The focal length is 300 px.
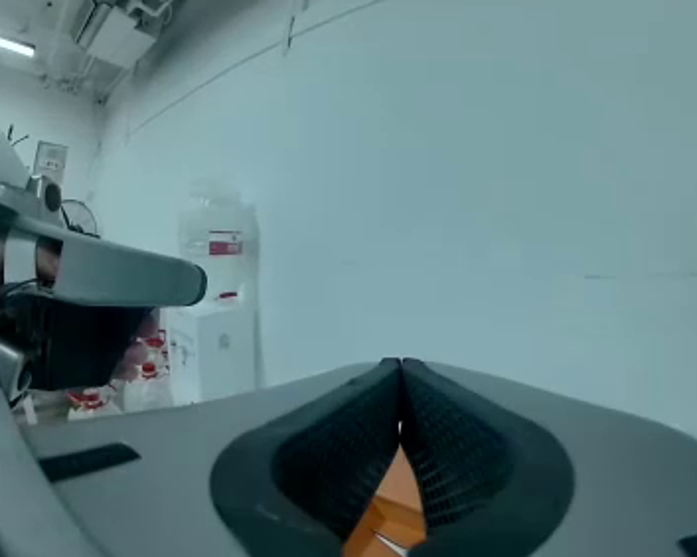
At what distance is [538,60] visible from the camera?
2.015 ft

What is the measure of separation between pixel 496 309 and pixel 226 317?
1.006 metres

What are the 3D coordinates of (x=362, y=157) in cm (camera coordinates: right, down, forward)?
(4.1, -42.4, 99.0)

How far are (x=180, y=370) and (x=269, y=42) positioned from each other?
163.0cm

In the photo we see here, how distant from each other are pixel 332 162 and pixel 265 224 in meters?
0.425

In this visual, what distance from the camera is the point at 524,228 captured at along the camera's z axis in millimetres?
712

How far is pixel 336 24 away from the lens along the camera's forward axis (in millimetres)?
1022

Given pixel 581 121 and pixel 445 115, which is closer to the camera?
pixel 581 121

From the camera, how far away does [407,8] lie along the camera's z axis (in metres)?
0.830

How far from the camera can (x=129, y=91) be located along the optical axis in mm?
2682

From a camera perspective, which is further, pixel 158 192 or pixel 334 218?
pixel 158 192

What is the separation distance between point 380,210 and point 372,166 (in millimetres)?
158

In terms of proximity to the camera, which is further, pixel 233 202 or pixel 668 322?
pixel 233 202

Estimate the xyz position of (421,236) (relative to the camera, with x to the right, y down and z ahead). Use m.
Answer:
(0.223, -0.127, 0.890)

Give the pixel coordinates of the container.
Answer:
(389,526)

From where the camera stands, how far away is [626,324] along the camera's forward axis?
0.575 metres

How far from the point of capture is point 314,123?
3.636 feet

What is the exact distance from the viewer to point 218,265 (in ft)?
4.010
